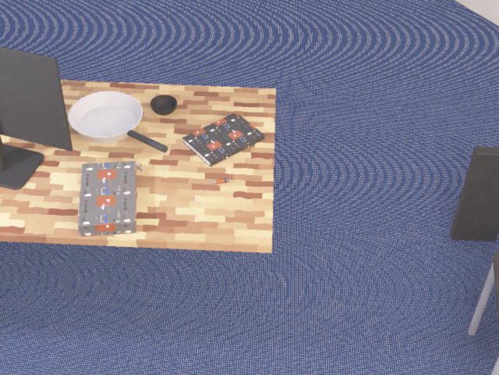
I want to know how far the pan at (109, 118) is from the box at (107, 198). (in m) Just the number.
0.42
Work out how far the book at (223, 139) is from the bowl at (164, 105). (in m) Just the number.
0.28
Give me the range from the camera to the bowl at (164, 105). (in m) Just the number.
2.66
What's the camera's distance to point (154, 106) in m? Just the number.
2.64
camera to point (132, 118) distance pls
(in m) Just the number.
2.61
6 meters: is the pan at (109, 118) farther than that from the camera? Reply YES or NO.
NO
